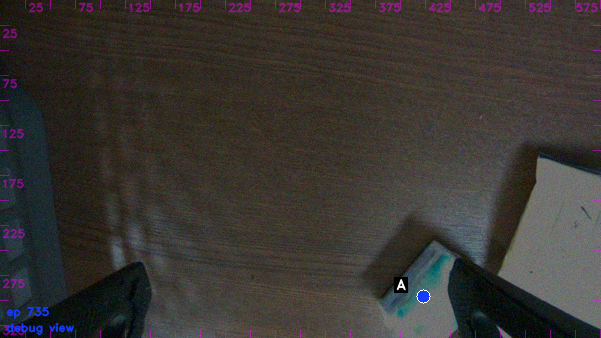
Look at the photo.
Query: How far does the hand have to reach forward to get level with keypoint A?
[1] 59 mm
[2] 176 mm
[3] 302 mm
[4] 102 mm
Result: [4]
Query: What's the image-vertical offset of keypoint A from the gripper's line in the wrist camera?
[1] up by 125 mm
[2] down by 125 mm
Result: [2]
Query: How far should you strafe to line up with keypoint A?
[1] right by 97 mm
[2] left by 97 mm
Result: [1]
